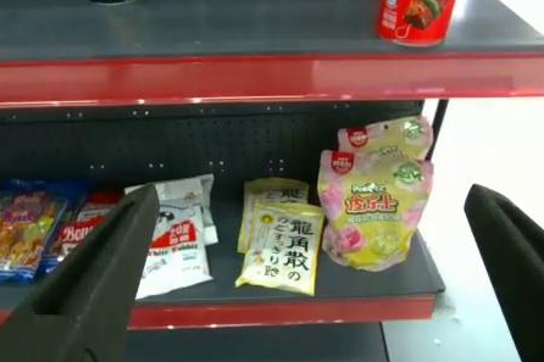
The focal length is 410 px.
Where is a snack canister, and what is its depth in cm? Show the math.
Pixel: (415, 17)
Edge pixels: (378, 19), (449, 19)
Size in the image = 449 - 378 = 71 px
True size: about 6.0 cm
Depth = focal length * true size / size in the image = 410 * 6.0 / 71 = 34.6 cm
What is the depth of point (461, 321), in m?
1.22
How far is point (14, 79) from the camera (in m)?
0.35
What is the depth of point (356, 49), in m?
0.36
